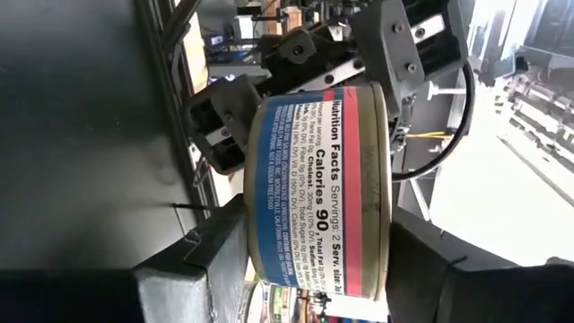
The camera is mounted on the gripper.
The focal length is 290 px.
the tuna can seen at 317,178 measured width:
4.4 cm.
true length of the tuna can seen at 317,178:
6.7 cm.
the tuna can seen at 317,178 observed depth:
8.6 cm.
